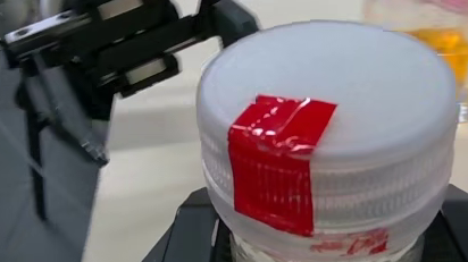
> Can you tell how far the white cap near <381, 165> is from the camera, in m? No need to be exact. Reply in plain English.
The range from the camera to the white cap near <381, 165> is 0.05 meters.
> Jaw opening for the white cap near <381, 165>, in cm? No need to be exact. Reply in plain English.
The estimated width of the white cap near <381, 165> is 3 centimeters.
